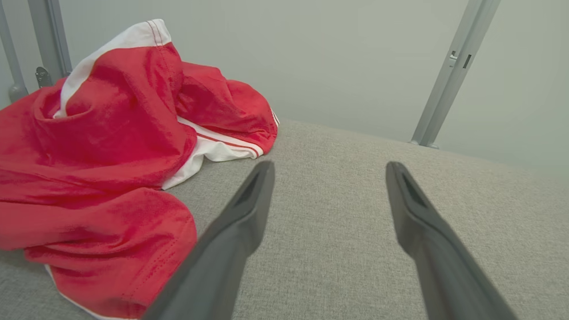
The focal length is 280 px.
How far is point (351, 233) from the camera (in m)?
0.269
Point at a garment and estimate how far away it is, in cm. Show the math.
Location: (68, 162)
Edge pixels: (27, 258), (181, 60)
Apparent size = √((181 - 27)² + (258 - 60)²) = 251 px
Real size ≈ 21.8 cm
Depth = focal length · real size / apparent size = 280 · 21.8 / 251 = 24.3 cm
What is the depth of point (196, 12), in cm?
65.5
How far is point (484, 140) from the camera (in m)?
0.819
